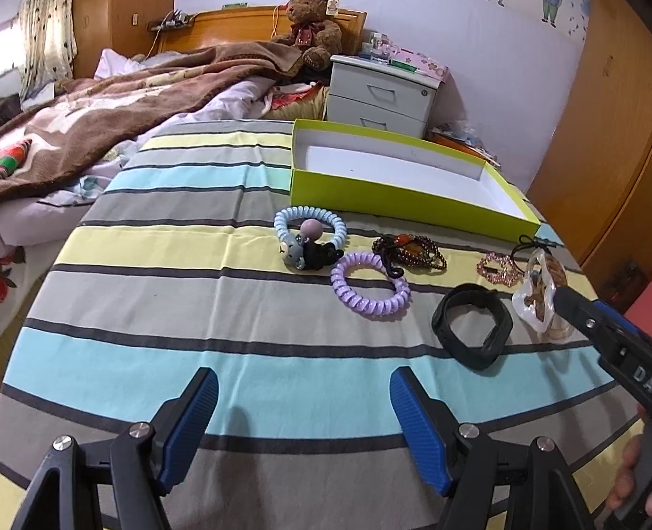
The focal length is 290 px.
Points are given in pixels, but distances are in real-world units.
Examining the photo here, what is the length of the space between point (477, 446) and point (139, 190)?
0.305 m

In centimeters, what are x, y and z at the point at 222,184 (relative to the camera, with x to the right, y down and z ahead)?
(-9.4, -7.5, 24.8)

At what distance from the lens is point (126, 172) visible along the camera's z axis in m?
0.252

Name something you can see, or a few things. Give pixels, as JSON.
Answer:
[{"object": "clip", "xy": [543, 291]}]

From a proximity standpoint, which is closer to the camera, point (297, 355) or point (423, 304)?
point (297, 355)

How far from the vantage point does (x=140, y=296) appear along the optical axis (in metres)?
0.152

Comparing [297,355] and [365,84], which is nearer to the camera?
[297,355]

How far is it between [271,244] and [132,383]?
12.8cm

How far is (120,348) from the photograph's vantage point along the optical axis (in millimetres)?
126

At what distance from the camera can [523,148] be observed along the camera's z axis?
114.1cm

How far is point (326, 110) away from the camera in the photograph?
3.378 feet

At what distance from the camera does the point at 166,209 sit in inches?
8.40

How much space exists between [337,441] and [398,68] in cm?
125.6

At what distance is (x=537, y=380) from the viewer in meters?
0.158

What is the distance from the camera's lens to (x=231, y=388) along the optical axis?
12.6cm

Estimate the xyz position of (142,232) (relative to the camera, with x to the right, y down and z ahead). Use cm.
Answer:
(-14.0, -2.9, 19.1)
